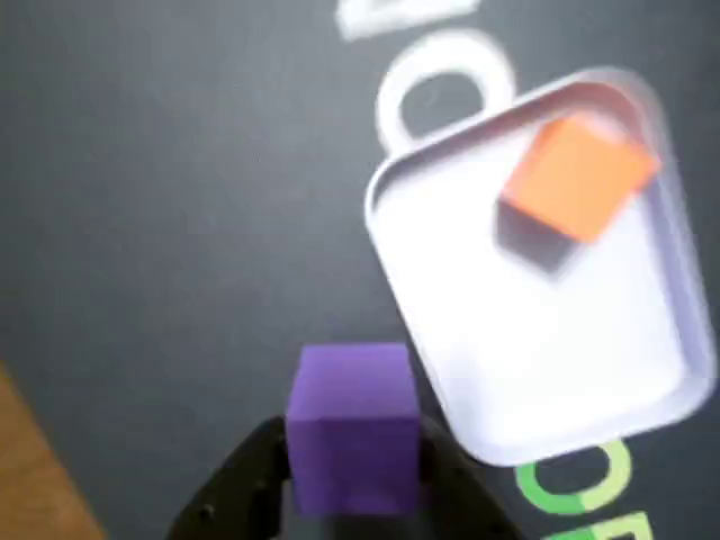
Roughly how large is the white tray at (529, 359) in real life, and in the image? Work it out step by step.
Actual span: about 11.9 cm
Edge pixels: (494, 117), (615, 438)
Span in the image = sqrt((615 - 494)^2 + (438 - 117)^2) = 343 px
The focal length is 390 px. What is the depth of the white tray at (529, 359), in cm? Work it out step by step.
Distance from the camera = focal length * actual span / span in the image = 390 * 11.9 / 343 = 13.5 cm
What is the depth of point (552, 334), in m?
0.142
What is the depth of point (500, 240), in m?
0.138
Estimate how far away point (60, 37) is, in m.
0.142
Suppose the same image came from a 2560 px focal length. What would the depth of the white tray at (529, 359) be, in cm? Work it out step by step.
Distance from the camera = focal length * actual span / span in the image = 2560 * 11.9 / 343 = 88.8 cm
